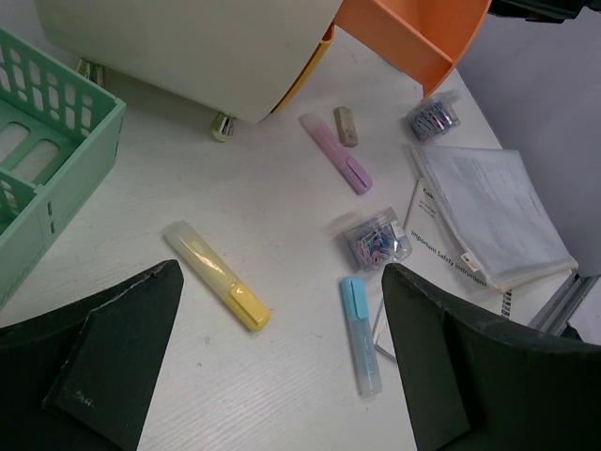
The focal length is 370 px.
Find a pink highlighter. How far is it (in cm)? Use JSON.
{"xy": [312, 122], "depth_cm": 44.9}
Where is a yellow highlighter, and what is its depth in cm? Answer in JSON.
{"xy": [182, 237], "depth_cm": 31.8}
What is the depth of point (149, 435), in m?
0.266
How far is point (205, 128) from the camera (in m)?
0.378
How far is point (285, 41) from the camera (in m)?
0.233
